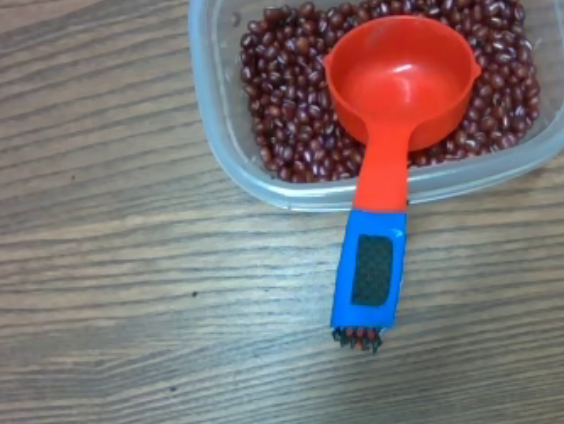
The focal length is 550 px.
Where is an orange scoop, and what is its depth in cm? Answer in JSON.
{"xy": [402, 66], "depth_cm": 26.4}
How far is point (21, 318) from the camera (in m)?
0.293
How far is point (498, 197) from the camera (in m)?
0.291
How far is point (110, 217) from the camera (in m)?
0.293
